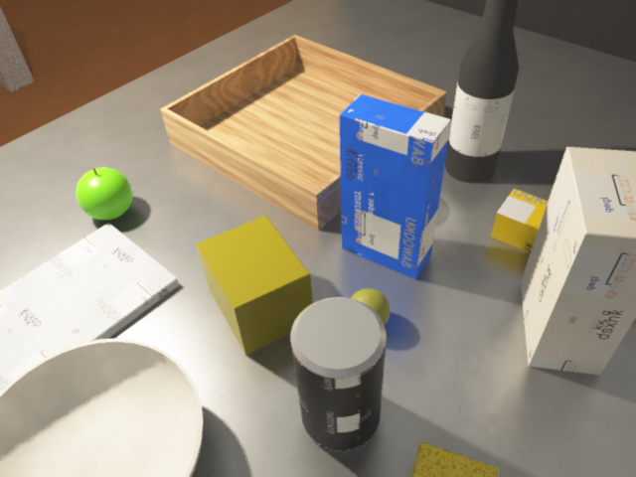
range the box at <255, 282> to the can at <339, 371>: 145 mm
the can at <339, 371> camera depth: 360 mm
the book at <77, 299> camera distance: 553 mm
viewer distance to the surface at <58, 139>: 767 mm
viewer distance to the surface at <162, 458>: 443 mm
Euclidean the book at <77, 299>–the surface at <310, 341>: 295 mm
